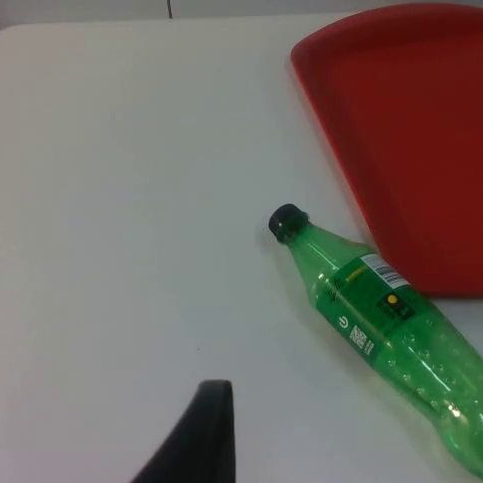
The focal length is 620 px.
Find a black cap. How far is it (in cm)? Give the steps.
Position in the image: (289, 218)
Edge pixels: (272, 233), (299, 210)
Size in pixels = √((299 − 272)² + (233 − 210)²) = 35 px
Real size ≈ 2.7 cm
Depth = focal length × real size / size in pixels = 620 × 2.7 / 35 = 47.8 cm
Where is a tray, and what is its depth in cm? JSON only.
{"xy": [439, 103], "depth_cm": 61.4}
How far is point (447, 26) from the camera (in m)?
0.68
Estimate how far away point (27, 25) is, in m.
0.72
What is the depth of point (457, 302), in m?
0.47
